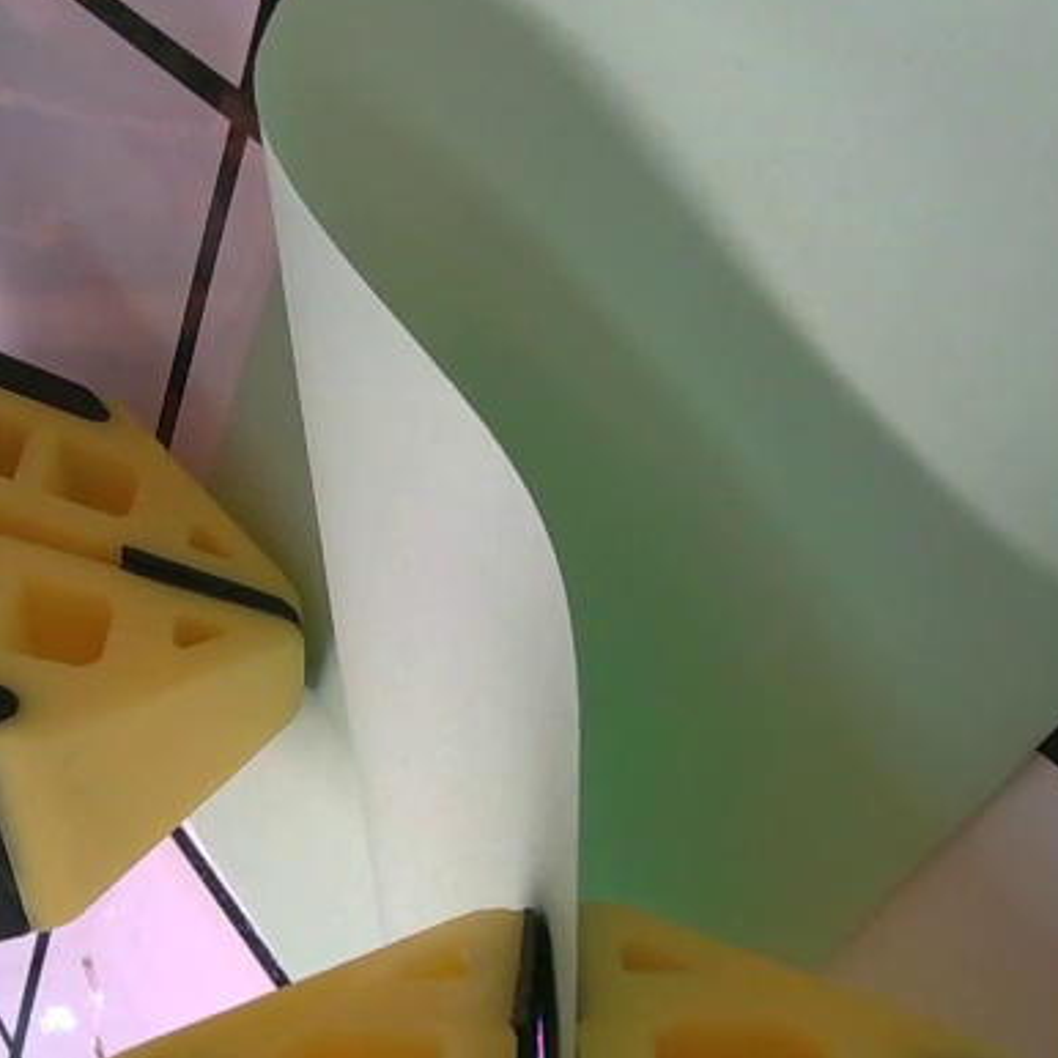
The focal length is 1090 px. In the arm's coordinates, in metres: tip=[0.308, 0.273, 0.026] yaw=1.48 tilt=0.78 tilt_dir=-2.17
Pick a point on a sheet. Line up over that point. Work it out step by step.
Sheet: at (881, 308)
Spot straight below the gripper: (642, 909)
Error right in the image ≈ 0.023 m
Error up in the image ≈ 0.053 m
Image right, in the arm's axes = (cos(yaw), sin(yaw)) = (cos(1.48), sin(1.48)) = (0.091, 0.996)
Image up, in the arm's axes = (-sin(yaw), cos(yaw)) = (-0.996, 0.091)
Move = error right × image right + error up × image up = 0.023 × (0.091, 0.996) + 0.053 × (-0.996, 0.091) = (-0.051, 0.028) m
Target = tip + move = (0.308, 0.273) + (-0.051, 0.028) = (0.257, 0.301) m
Distance to move = √((-0.051)² + 0.028²) = 0.058 m
Lined up before moving (within 0.02 m)? 0.058 ≥ 0.02, so no
